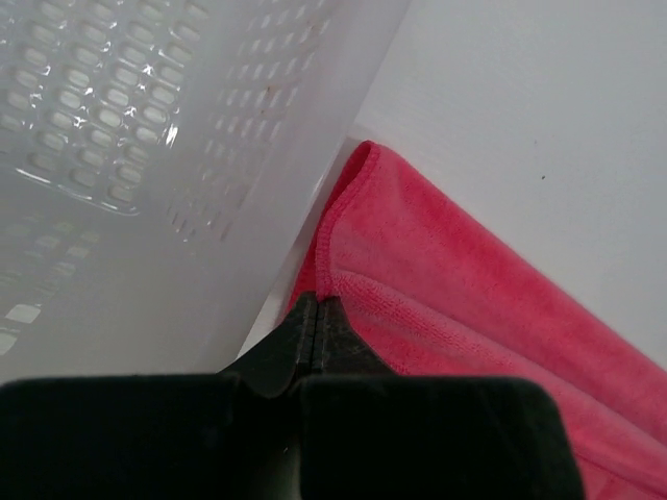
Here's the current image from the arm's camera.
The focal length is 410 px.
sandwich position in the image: Not in view.
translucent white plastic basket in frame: Yes.
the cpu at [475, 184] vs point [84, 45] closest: Cpu not visible.
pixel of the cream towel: No cream towel in this image.
